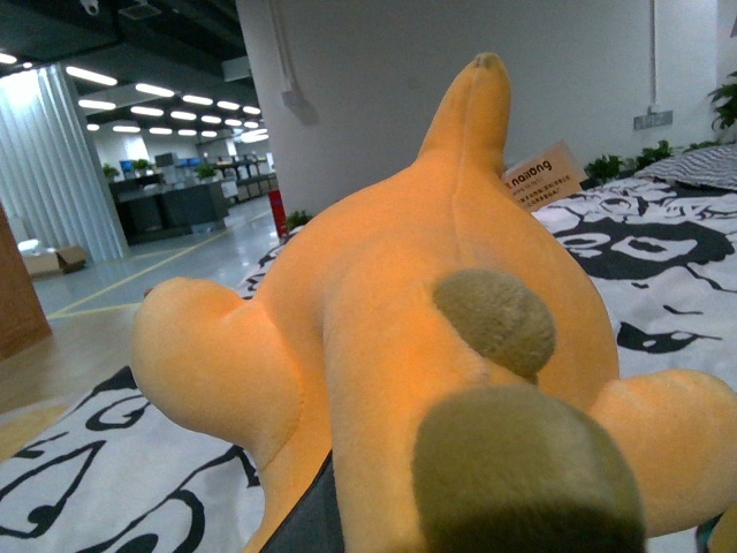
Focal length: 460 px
Question: What's the spatial distance between the point at (x=691, y=365) and the point at (x=480, y=351), in cm?
Answer: approx 43.9 cm

Question: Could you work out the distance between the point at (x=684, y=292) and the point at (x=441, y=409), in cm?
Answer: Roughly 61.3 cm in a straight line.

Question: The point at (x=681, y=183) vs the point at (x=684, y=292): is the first one farther from the camera? Answer yes or no.
Answer: yes

Question: Tell me the distance between the camera and the point at (x=324, y=480). (Unit: cm)
Answer: It's 8.3 cm away.

Question: Estimate how far from the lens the point at (x=480, y=351) is. (Unit: cm)
Answer: Estimated at 6.6 cm.

Question: The point at (x=691, y=365) and the point at (x=441, y=409): which one is nearer to the camera?
Answer: It looks like the point at (x=441, y=409) is nearer.

Question: From where this photo was taken, how far away is the point at (x=54, y=449), in cm?
Answer: About 40.5 cm from the camera.

Question: distance from the point at (x=681, y=183) to the point at (x=54, y=449), in cm?
Answer: The distance is about 142.6 cm.

